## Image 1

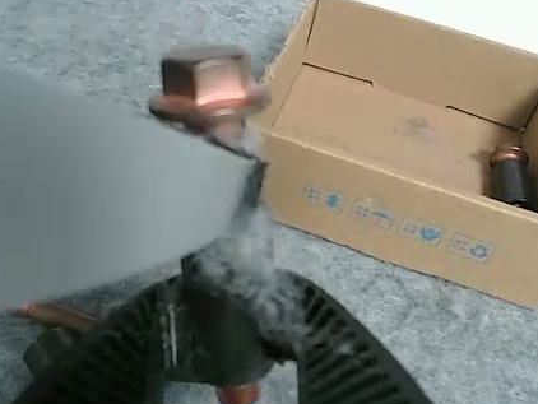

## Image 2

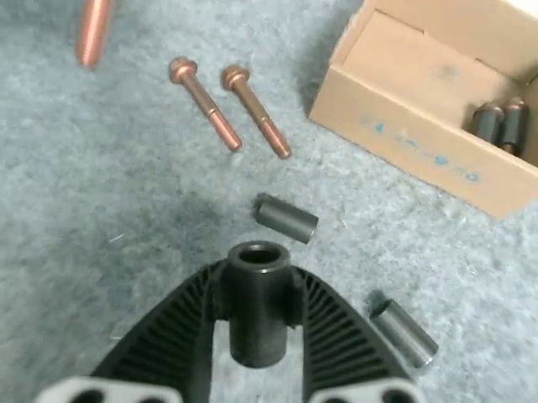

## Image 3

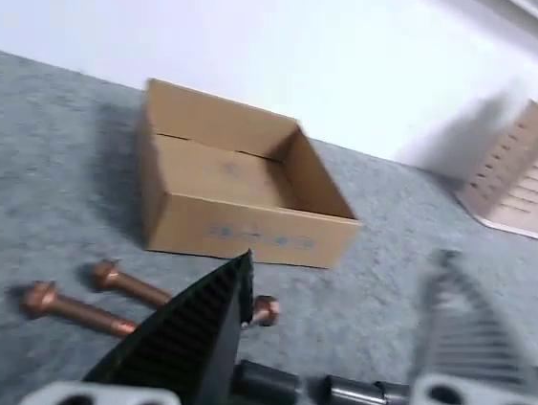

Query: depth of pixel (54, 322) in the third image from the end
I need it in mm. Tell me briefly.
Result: Roughly 216 mm.
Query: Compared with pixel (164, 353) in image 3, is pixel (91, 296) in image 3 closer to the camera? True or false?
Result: false
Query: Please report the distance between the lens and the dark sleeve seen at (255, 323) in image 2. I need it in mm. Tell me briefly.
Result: Maybe 115 mm.
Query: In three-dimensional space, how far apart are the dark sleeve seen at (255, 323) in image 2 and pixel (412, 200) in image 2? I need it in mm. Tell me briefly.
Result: Close to 177 mm.
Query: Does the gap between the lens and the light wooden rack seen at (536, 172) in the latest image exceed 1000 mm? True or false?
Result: false
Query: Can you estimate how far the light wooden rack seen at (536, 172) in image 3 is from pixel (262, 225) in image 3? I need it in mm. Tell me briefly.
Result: Estimated: 425 mm.
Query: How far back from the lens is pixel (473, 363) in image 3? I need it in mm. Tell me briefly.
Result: Pixel (473, 363) in image 3 sits about 83 mm away.
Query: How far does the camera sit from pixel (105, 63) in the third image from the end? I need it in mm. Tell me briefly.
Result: About 349 mm from the camera.
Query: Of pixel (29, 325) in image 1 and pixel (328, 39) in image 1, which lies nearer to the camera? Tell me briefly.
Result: Pixel (29, 325) in image 1 is in front.
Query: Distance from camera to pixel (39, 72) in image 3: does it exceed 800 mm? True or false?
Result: false
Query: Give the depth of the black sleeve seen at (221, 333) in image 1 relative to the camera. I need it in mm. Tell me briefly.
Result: 107 mm or so.
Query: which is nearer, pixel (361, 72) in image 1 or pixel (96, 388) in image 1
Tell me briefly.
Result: Pixel (96, 388) in image 1 is closer.
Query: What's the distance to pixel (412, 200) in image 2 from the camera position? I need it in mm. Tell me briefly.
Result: That's 258 mm.
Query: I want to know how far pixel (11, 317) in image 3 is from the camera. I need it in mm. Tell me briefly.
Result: About 215 mm from the camera.
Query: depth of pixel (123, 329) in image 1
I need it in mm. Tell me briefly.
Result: 102 mm.
